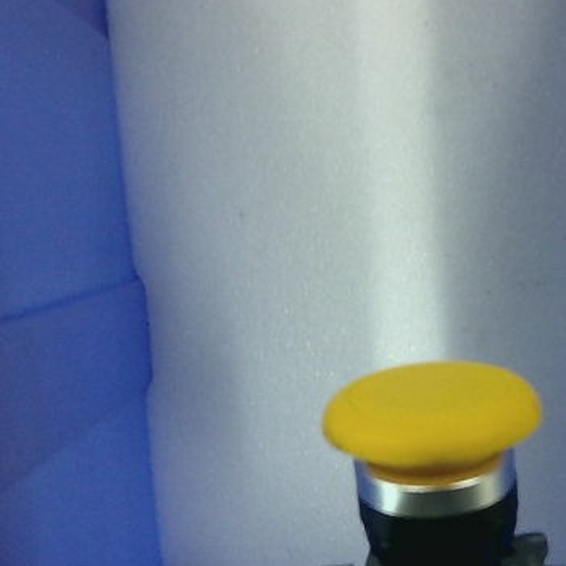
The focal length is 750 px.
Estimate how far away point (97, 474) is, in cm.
19.0
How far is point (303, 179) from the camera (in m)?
0.231
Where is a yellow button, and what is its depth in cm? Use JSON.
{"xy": [428, 420], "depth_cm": 13.6}
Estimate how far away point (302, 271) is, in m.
0.235
